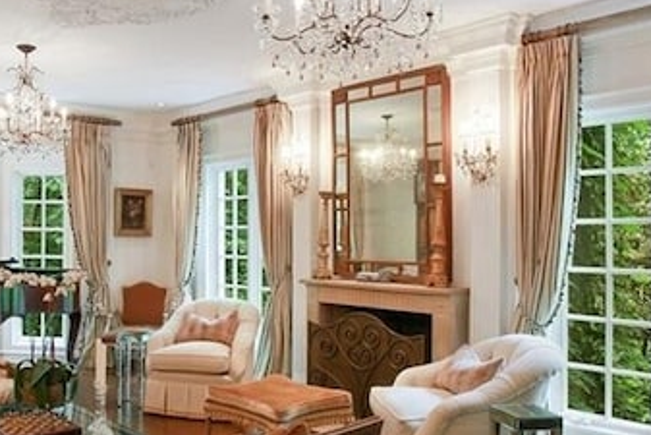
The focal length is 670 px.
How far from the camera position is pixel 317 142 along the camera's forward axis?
5887 mm

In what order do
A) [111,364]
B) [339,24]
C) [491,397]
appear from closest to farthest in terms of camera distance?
[339,24] < [491,397] < [111,364]

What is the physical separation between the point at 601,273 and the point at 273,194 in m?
2.71

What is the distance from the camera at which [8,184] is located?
23.3ft

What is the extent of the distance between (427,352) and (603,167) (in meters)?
1.65

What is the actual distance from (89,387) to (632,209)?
15.1ft

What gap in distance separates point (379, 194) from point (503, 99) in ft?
3.71

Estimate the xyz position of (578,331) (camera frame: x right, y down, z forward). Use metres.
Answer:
(1.64, 0.77, 4.73)

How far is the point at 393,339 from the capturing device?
194 inches

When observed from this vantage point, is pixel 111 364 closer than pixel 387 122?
No

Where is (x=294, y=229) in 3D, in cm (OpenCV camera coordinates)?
(-29, 11, 599)

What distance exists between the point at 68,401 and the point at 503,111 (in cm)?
337

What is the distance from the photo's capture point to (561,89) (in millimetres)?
4500

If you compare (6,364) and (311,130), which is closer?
(6,364)

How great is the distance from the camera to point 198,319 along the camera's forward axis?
5.72 meters

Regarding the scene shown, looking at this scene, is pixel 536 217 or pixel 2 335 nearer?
pixel 536 217

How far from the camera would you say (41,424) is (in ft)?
9.94

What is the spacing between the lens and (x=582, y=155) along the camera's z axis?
4740 mm

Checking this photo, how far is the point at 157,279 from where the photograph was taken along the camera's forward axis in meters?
7.48

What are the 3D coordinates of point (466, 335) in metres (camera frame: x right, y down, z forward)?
(0.96, 0.83, 4.84)

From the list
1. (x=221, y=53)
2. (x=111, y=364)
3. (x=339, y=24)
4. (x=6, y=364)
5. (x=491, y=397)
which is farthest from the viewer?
(x=111, y=364)

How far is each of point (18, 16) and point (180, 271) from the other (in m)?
3.48

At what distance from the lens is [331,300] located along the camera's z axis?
540 cm
